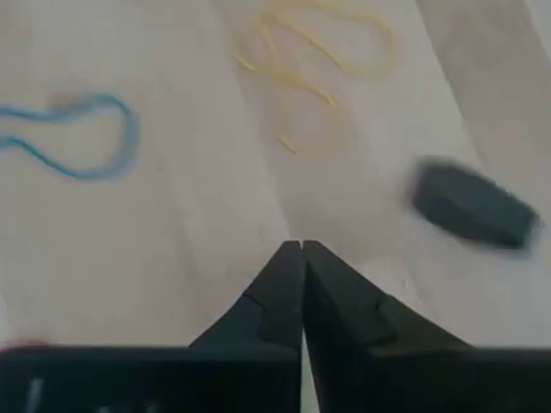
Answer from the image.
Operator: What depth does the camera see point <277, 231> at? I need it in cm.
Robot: about 19.7 cm
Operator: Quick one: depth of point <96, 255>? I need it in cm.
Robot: about 19.7 cm
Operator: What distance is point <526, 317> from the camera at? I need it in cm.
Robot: about 19.1 cm
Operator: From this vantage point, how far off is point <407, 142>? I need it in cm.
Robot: about 20.0 cm
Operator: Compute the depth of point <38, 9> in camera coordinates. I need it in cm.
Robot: about 21.1 cm
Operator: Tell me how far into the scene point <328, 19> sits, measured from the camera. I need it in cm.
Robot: about 20.8 cm
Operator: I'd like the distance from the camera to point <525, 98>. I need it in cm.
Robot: about 20.2 cm
